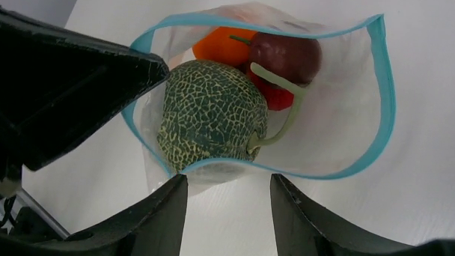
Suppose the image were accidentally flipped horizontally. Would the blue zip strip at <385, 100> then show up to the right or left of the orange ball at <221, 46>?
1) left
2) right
1)
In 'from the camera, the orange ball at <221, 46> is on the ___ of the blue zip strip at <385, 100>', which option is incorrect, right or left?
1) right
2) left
1)
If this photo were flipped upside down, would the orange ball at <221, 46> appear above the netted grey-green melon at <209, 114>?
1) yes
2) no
2)
